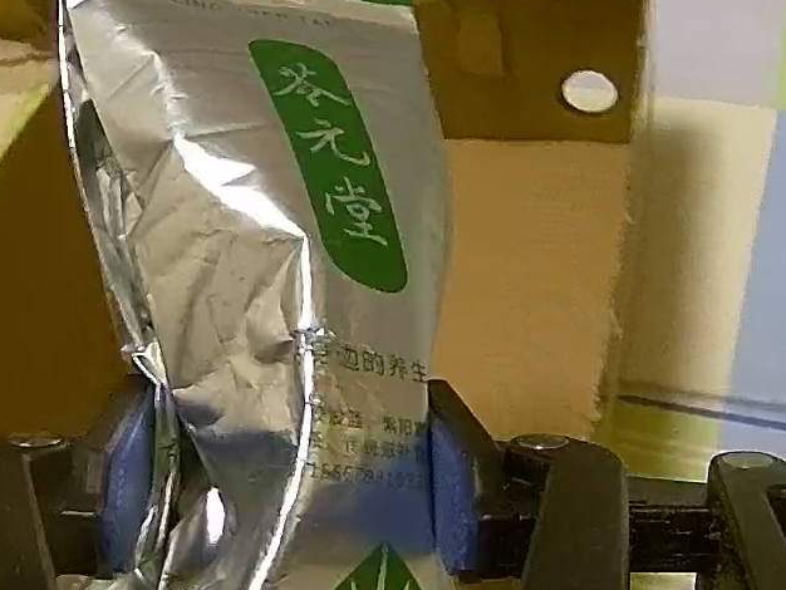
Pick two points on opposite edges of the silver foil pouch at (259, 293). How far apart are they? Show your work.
Physical size ≈ 4.8 cm
Edges: (110, 297), (439, 290)
Apparent size = √((439 - 110)² + (297 - 290)²) = 329 px
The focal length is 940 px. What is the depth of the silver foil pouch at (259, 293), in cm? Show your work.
Distance = focal length · physical size / apparent size = 940 · 4.8 / 329 = 13.7 cm
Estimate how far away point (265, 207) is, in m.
0.129
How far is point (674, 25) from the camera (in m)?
0.483
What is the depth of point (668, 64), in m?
0.465
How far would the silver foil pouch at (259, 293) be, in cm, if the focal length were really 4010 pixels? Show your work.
Distance = focal length · physical size / apparent size = 4010 · 4.8 / 329 = 58.5 cm
